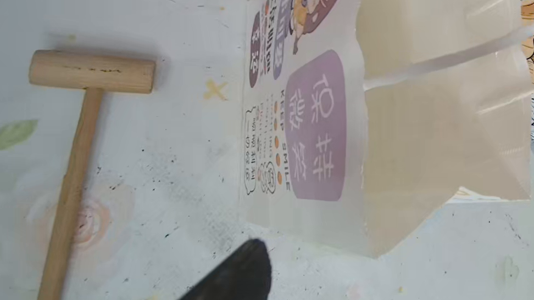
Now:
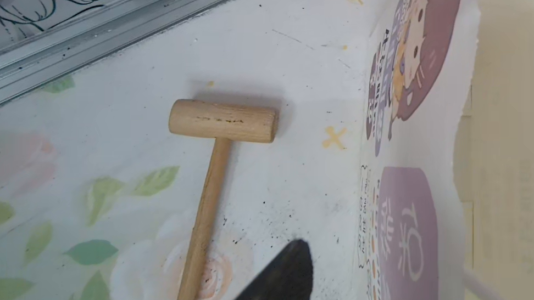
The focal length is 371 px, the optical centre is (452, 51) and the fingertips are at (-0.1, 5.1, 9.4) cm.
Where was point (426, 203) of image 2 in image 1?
[335, 67]
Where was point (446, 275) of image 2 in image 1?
[351, 98]
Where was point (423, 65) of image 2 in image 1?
out of view
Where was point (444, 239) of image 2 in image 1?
[348, 81]
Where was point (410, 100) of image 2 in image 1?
[315, 18]
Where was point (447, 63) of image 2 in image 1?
out of view
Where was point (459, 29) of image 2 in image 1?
out of view
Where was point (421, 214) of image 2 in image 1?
[331, 76]
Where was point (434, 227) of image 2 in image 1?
[341, 77]
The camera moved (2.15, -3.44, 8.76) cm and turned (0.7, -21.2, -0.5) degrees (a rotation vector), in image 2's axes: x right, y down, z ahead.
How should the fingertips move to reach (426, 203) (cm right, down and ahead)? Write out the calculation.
Same point in image 1: (335, 67)
Lens distortion: small
Without the rotation = (335, 67) rotated by (-0.7, 21.2, 0.5) degrees = (476, 70)
Parallax in y = 70 - 203 = -133 px
Pixels from centre = 70 - 51 = 19 px
Depth = (focal length * move down - pixels from centre * move ahead) / parallax = (371 * (-3.44) - 19 * 8.76) / (-133) = (-1276.24 - 166.44) / (-133) = -1442.68 / (-133) = 10.8 cm
Right of the camera ≈ -0.8 cm
Down from the camera ≈ 4.2 cm
From the fingertips = (right, down, depth) - fingertips = (-0.8, 4.2, 10.8) - (-0.1, 5.1, 9.4) = (-0.7, -0.9, 1.4) cm
Would closing now pinch that exact spot? no
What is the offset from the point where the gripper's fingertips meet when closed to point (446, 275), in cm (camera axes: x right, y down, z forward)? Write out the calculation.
Same point in image 1: (351, 98)
Lens distortion: small
Without the rotation = (351, 98) rotated by (-0.7, 21.2, 0.5) degrees = (490, 101)
Parallax in y = 101 - 275 = -174 px
Pixels from centre = 101 - 51 = 50 px
Depth = (focal length * move down - pixels from centre * move ahead) / parallax = (371 * (-3.44) - 50 * 8.76) / (-174) = (-1276.24 - 438) / (-174) = -1714.24 / (-174) = 9.9 cm
Right of the camera ≈ -0.1 cm
Down from the camera ≈ 5.6 cm
From the fingertips = (right, down, depth) - fingertips = (-0.1, 5.6, 9.9) - (-0.1, 5.1, 9.4) = (0.0, 0.5, 0.5) cm
Would closing now pinch that exact spot? yes
